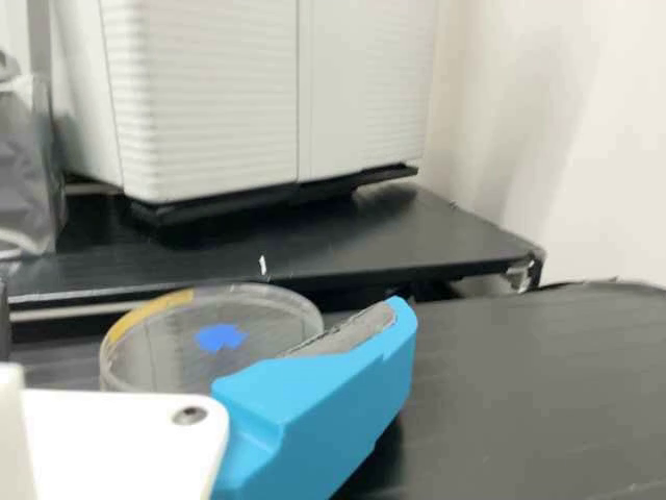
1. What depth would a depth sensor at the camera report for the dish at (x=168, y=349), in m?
0.195 m
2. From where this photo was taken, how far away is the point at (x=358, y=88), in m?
0.398 m
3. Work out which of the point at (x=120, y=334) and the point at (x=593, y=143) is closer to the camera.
the point at (x=120, y=334)
